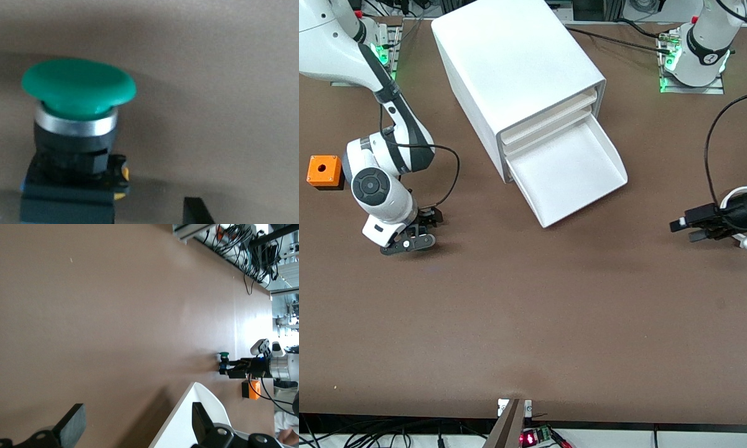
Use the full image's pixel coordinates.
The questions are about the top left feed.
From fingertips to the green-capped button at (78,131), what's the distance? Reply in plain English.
The gap is 6.4 centimetres.
